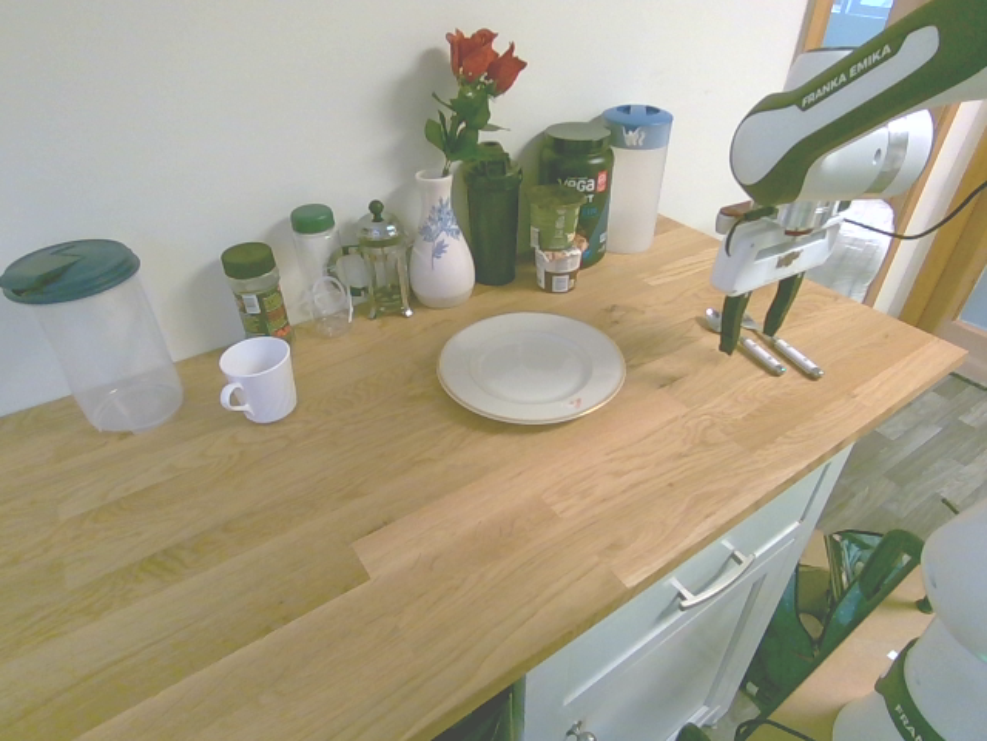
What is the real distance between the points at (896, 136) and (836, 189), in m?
0.061
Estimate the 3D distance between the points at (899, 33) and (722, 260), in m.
0.287
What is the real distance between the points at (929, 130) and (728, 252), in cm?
20.4
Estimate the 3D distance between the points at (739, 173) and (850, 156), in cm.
9.1
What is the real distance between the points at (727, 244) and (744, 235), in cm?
2.0
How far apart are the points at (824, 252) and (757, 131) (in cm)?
29.0
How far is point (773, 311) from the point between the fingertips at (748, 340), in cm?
5.2
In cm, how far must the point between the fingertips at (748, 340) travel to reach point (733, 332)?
6.2
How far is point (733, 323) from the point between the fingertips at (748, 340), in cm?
7.1
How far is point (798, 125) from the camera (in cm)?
51.1
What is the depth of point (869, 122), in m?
0.457
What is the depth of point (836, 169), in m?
0.541
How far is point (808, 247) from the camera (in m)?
0.741
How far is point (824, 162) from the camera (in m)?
0.525
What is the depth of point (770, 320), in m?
0.818
